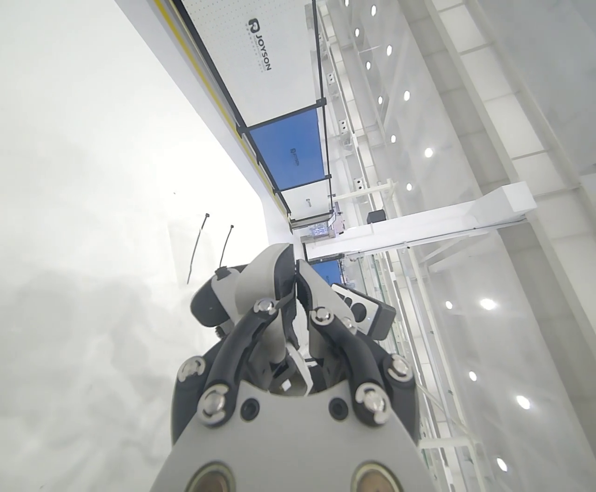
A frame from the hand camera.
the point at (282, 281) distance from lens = 0.112 meters
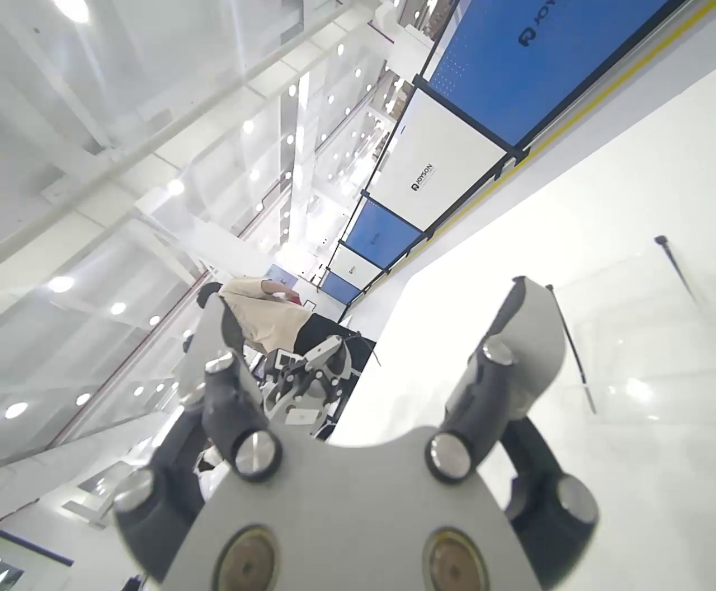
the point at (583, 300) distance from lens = 0.236 meters
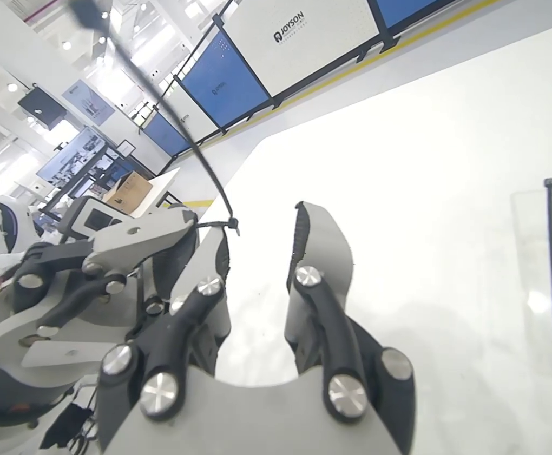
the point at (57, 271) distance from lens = 0.114 meters
